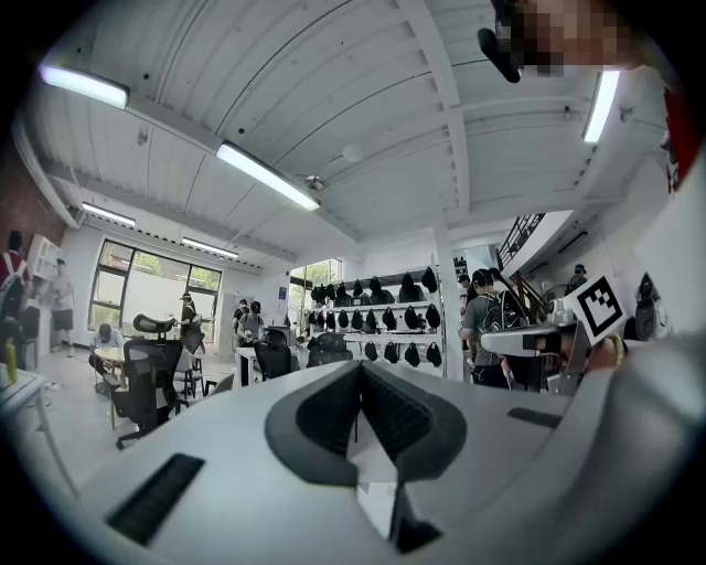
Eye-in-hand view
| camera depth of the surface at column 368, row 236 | 300.0cm |
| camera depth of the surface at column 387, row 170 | 169.8cm |
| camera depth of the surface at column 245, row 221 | 252.8cm |
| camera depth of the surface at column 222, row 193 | 181.3cm |
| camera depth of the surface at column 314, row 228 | 292.5cm |
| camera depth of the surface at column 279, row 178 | 134.6cm |
